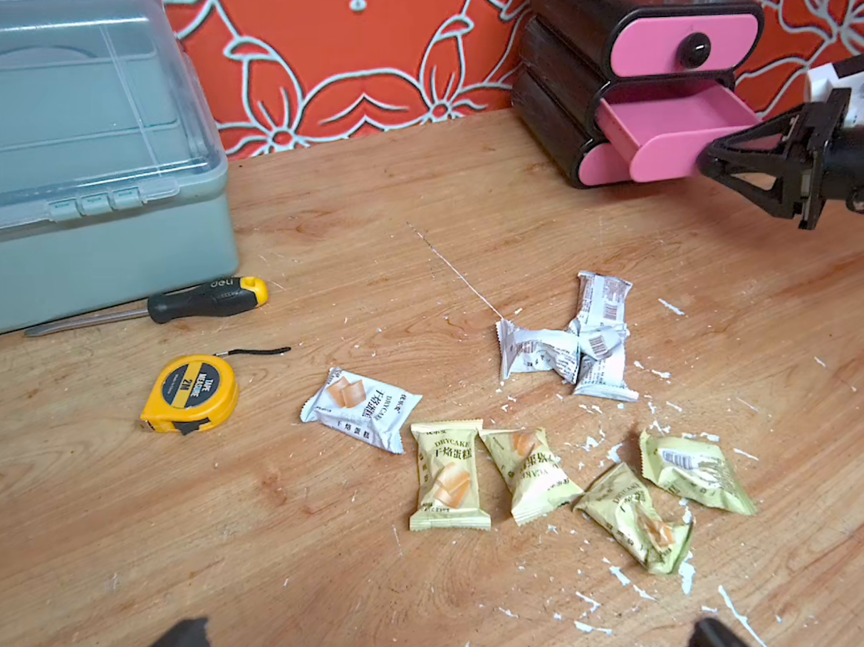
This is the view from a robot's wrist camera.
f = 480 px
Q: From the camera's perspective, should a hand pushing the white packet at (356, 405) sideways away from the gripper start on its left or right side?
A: Right
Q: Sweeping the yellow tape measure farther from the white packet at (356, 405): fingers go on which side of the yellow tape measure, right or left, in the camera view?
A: Right
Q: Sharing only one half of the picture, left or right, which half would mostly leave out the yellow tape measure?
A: Right
